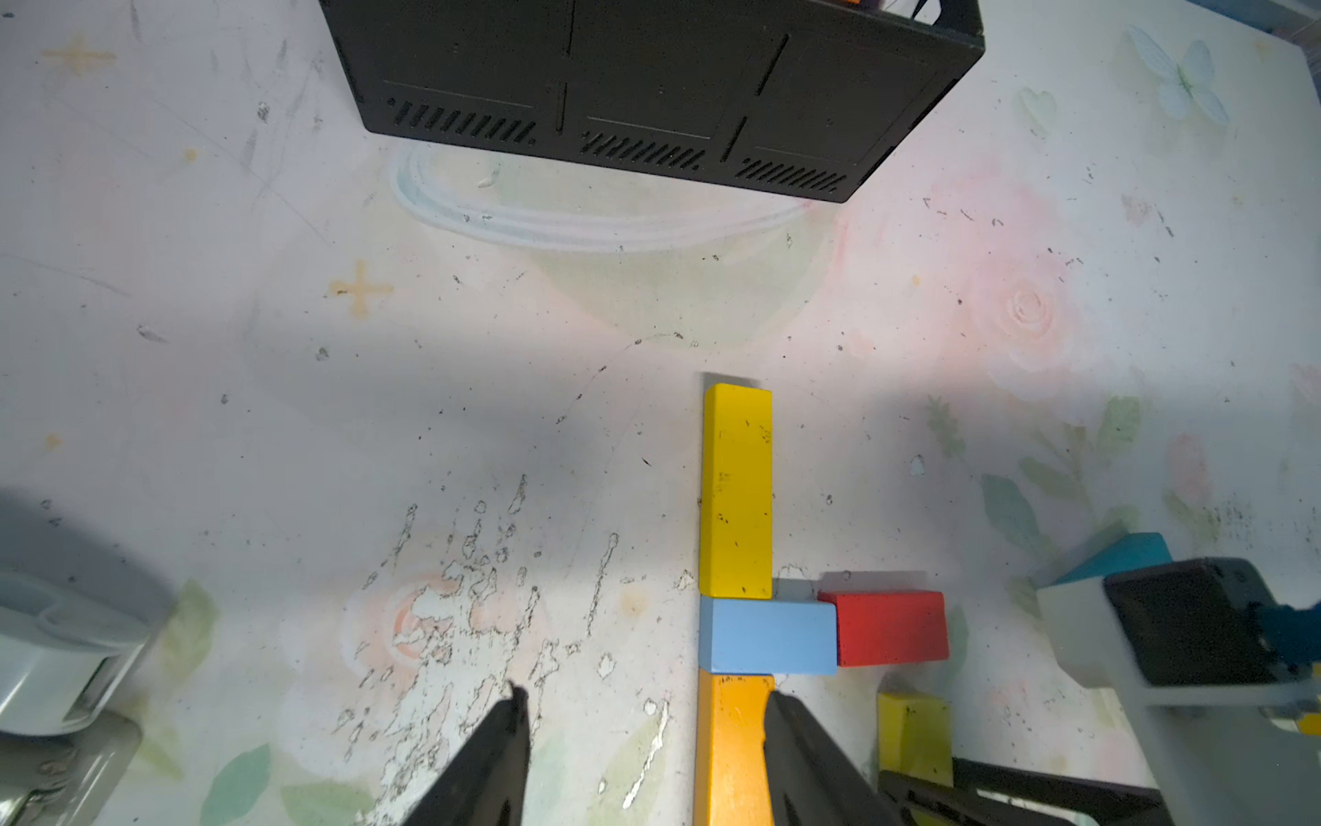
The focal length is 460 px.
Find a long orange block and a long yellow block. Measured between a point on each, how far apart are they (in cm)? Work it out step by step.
Long orange block: at (732, 752), depth ≈ 18.9 cm
Long yellow block: at (735, 493), depth ≈ 20.8 cm
Offset in the image plane ≈ 9.6 cm
Depth offset = 20.8 - 18.9 = 1.9 cm
Total distance = sqrt(offset in the image plane^2 + depth offset^2) = sqrt(9.6^2 + 1.9^2) = 9.8 cm
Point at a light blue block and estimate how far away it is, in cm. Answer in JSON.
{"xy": [769, 636], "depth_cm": 19.9}
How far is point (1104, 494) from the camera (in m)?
0.283
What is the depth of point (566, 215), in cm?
22.5
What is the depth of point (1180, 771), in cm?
12.0
